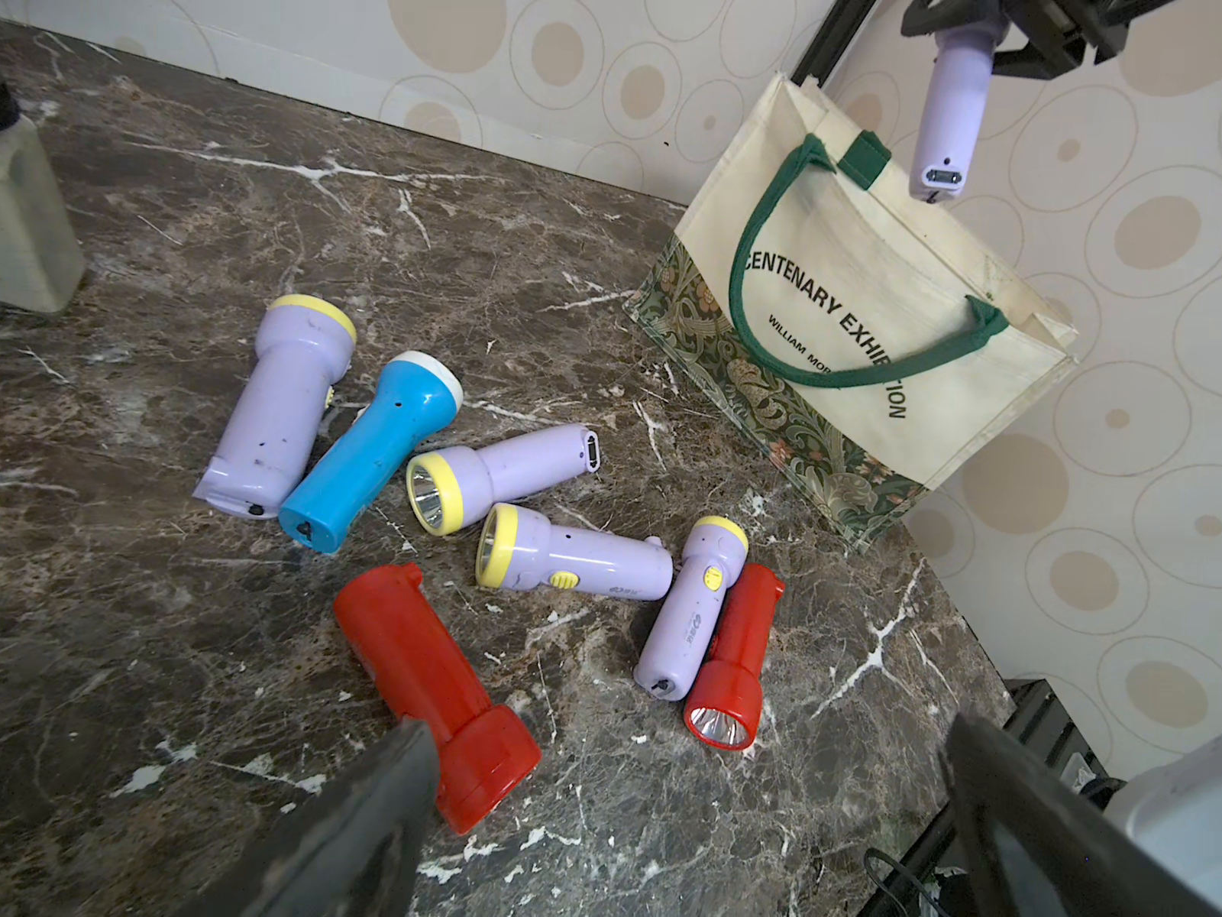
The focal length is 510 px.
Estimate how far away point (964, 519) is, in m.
0.613
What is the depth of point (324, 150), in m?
0.432
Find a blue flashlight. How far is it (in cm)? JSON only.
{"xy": [418, 393], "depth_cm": 30.5}
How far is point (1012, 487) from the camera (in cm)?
57.2
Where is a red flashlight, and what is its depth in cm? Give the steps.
Location: (413, 660)
Edges: (368, 572), (500, 799)
Apparent size = sqrt((500 - 368)**2 + (799 - 572)**2) = 263 px
Real size ~ 11.8 cm
Depth = focal length * real size / apparent size = 510 * 11.8 / 263 = 22.9 cm
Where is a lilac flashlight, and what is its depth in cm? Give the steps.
Location: (306, 332)
Edges: (236, 515), (322, 300)
Apparent size = sqrt((322 - 236)**2 + (515 - 300)**2) = 232 px
Real size ~ 12.2 cm
Depth = focal length * real size / apparent size = 510 * 12.2 / 232 = 26.8 cm
